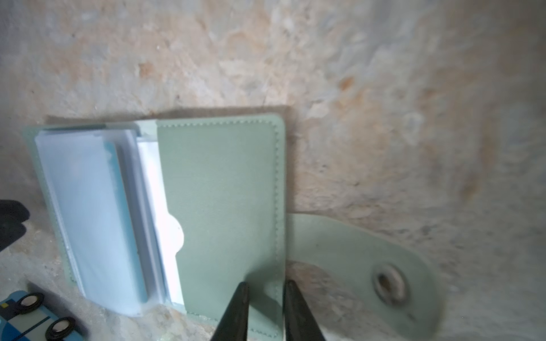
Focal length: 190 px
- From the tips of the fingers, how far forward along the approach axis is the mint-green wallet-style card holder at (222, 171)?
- 18 millimetres
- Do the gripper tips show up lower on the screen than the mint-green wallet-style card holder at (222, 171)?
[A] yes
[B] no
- A
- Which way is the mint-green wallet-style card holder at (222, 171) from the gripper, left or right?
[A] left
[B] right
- A
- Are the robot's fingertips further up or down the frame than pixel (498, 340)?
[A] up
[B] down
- A
